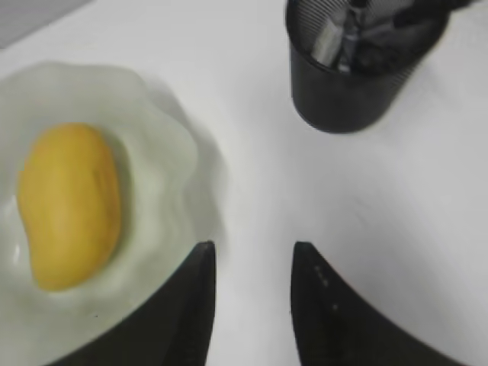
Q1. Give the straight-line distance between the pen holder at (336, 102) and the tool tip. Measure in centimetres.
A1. 12.7

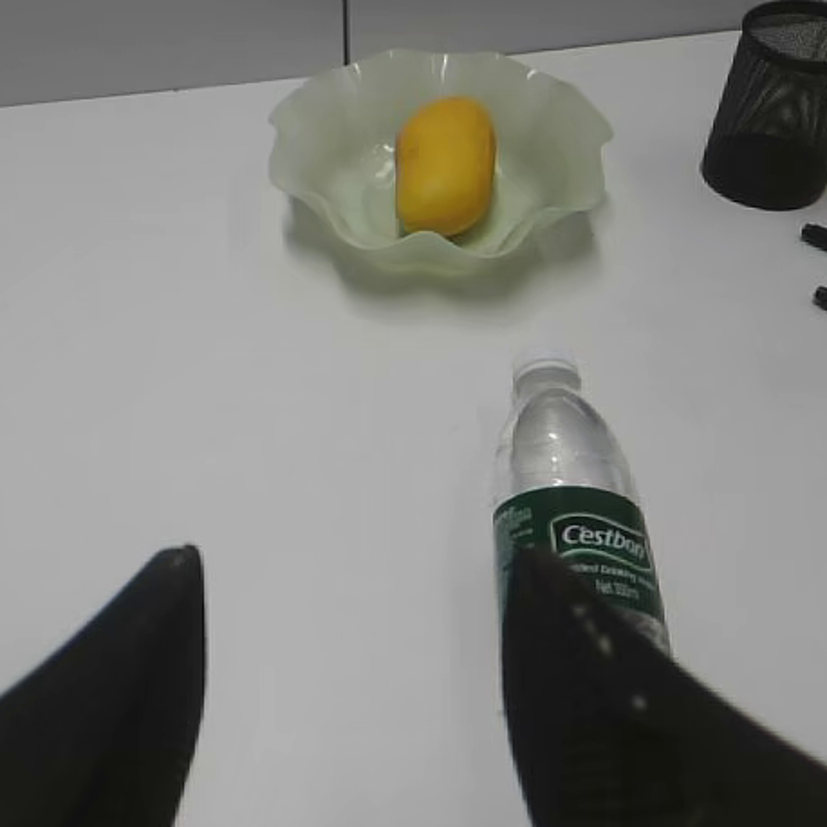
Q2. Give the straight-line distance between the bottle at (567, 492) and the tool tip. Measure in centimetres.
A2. 25.8

